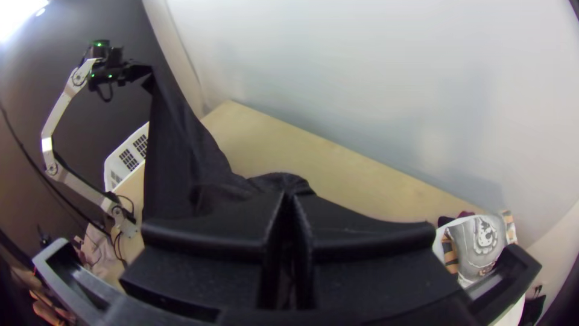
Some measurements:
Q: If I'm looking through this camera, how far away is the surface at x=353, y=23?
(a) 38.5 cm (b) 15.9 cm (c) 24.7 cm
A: a
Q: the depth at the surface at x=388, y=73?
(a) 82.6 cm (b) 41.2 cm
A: b
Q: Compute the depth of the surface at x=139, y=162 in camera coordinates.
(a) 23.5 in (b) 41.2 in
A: b
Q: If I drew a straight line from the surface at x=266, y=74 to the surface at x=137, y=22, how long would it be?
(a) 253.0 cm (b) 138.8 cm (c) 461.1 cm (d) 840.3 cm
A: b
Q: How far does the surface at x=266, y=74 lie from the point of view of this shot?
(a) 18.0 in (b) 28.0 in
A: b
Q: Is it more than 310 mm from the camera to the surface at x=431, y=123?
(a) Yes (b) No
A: a
